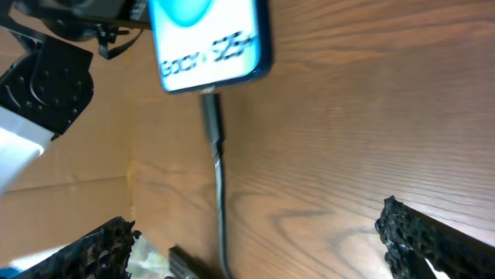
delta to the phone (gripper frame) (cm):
left 1, up 7, forward 4
